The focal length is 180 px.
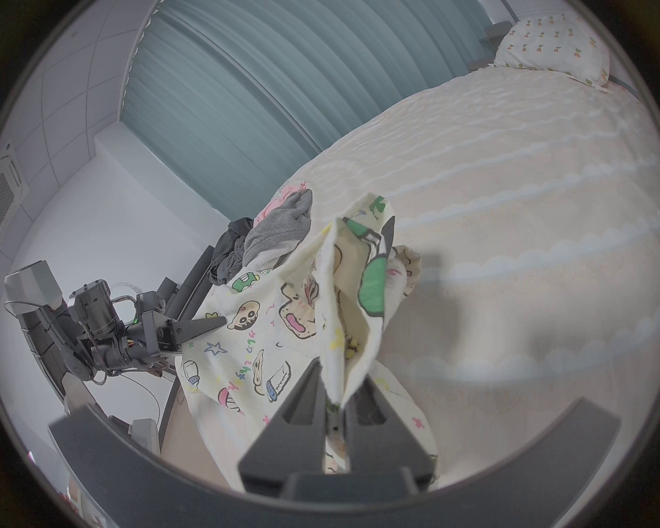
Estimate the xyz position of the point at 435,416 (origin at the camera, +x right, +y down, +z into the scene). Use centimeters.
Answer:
(6.3, 9.1, 7.7)

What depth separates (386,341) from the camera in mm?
133

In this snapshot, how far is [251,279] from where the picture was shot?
22.9 centimetres

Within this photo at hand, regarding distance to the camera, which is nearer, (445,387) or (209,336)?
(445,387)

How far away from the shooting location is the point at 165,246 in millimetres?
1852

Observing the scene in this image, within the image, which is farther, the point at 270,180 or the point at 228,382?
the point at 270,180

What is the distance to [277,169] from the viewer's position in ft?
5.20

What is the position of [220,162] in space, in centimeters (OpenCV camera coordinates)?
(-119.5, -112.4, 160.6)

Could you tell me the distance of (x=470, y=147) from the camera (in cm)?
19.2

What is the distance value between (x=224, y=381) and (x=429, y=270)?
0.23 meters

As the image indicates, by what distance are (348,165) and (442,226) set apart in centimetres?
41.4

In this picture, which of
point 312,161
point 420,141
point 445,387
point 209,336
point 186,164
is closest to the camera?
point 445,387

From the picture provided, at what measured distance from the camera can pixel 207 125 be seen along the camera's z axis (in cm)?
125.8

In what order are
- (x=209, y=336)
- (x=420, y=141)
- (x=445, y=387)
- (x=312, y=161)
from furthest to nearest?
1. (x=312, y=161)
2. (x=420, y=141)
3. (x=209, y=336)
4. (x=445, y=387)

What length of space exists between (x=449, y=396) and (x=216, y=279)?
705 mm

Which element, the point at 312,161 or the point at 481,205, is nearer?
the point at 481,205

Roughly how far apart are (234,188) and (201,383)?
224.8 cm

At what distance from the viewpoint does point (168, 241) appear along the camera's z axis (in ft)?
6.14

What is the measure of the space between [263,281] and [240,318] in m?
0.05

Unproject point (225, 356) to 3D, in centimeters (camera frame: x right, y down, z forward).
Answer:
(-11.7, 10.3, 17.0)

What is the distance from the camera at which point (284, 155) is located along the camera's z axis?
56.90 inches

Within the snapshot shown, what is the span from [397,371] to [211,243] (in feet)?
8.88

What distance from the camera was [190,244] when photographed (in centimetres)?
205.8
